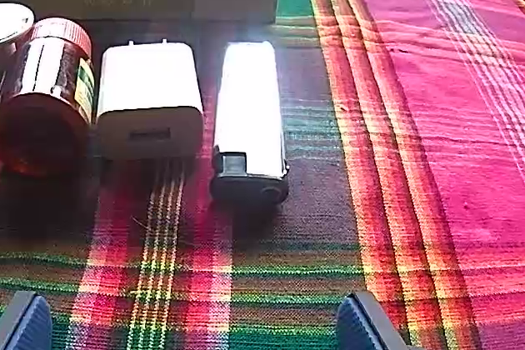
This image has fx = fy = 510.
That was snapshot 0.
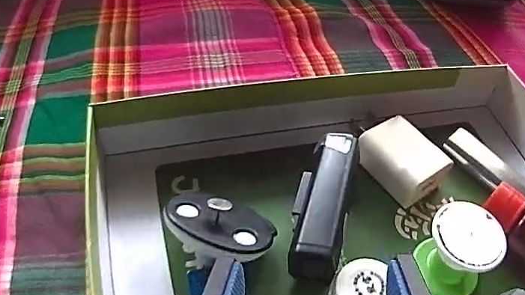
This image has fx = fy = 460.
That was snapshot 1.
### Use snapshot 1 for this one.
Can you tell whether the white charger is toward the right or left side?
right

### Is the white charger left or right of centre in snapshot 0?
left

